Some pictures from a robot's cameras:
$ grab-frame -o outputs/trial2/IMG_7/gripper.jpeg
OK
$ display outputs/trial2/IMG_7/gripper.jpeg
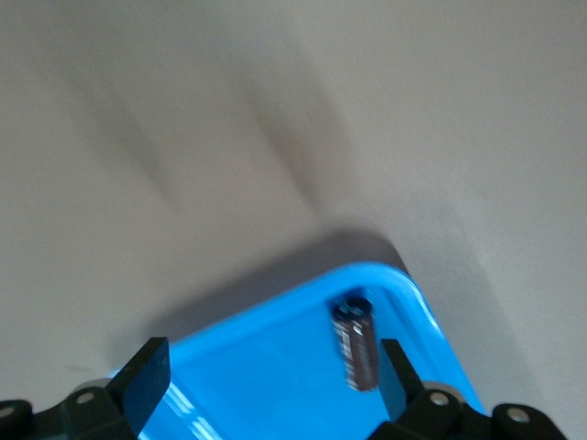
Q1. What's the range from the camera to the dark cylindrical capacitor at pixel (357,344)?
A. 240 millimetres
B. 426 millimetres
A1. A

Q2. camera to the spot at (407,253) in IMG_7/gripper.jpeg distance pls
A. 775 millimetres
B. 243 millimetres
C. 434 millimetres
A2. B

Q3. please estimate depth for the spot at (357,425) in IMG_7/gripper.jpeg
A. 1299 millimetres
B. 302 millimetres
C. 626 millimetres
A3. B

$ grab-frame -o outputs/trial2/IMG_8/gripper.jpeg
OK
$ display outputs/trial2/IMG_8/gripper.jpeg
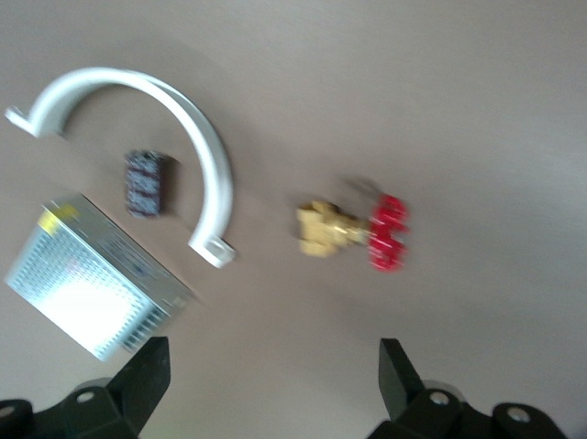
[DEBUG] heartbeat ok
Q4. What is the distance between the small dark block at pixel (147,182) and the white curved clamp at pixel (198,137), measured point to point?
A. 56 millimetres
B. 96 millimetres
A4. A

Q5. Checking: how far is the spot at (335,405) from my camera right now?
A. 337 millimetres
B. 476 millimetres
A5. A

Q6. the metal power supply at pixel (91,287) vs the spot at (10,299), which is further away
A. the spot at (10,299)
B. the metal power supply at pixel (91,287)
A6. A

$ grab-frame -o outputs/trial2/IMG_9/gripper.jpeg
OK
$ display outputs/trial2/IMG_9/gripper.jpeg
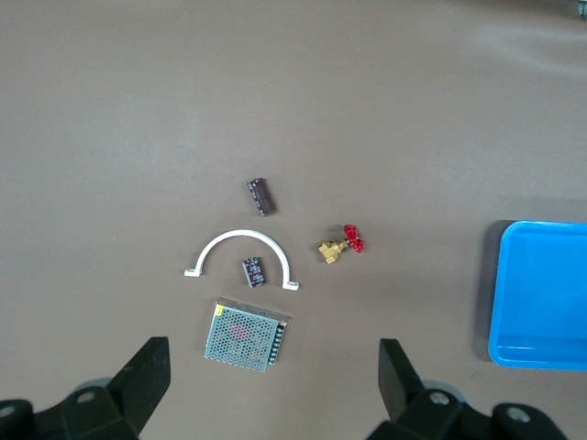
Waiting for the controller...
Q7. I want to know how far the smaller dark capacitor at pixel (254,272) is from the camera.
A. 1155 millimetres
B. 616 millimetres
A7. B

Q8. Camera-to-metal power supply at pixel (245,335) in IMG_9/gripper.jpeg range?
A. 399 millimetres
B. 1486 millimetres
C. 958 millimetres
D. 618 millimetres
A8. D

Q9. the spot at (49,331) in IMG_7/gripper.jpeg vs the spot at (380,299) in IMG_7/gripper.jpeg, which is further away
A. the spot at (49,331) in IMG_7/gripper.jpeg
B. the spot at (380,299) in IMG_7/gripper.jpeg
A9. A

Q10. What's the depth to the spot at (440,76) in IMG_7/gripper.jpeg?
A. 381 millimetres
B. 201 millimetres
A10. B

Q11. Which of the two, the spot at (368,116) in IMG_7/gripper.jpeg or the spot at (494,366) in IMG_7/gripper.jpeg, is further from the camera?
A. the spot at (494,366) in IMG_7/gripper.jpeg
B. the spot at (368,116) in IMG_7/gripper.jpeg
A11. A

